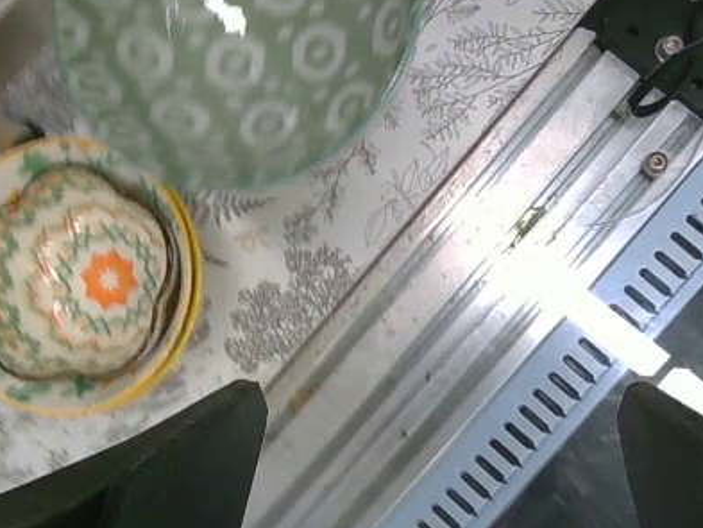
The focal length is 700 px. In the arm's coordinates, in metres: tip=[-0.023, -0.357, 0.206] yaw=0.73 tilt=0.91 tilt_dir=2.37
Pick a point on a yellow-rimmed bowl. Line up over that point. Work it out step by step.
Yellow-rimmed bowl: pixel (65, 398)
Going straight down, the gripper lands at: (484, 364)
Offset right in the image ≈ -0.185 m
Offset up in the image ≈ -0.014 m
Image right, in the arm's axes = (cos(yaw), sin(yaw)) = (cos(0.73), sin(0.73)) = (0.745, 0.667)
Image up, in the arm's axes = (-sin(yaw), cos(yaw)) = (-0.667, 0.745)
Move = offset right · image right + offset up · image up = -0.185 · (0.745, 0.667) + (-0.014) · (-0.667, 0.745) = (-0.128, -0.134) m
New position = tip + move = (-0.023, -0.357) + (-0.128, -0.134) = (-0.151, -0.491) m
Distance to move = √((-0.128)² + (-0.134)²) = 0.185 m
Lined up to begin with (within 0.02 m)? 0.185 ≥ 0.02, so no
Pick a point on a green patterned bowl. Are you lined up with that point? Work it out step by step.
Green patterned bowl: pixel (235, 27)
Going straight down, the gripper lands at: (484, 364)
Offset right in the image ≈ -0.086 m
Offset up in the image ≈ 0.127 m
Image right, in the arm's axes = (cos(yaw), sin(yaw)) = (cos(0.73), sin(0.73)) = (0.745, 0.667)
Image up, in the arm's axes = (-sin(yaw), cos(yaw)) = (-0.667, 0.745)
Move = offset right · image right + offset up · image up = -0.086 · (0.745, 0.667) + 0.127 · (-0.667, 0.745) = (-0.149, 0.037) m
New position = tip + move = (-0.023, -0.357) + (-0.149, 0.037) = (-0.172, -0.320) m
Distance to move = √((-0.149)² + 0.037²) = 0.154 m
Lined up (within 0.02 m)? 0.154 ≥ 0.02, so no
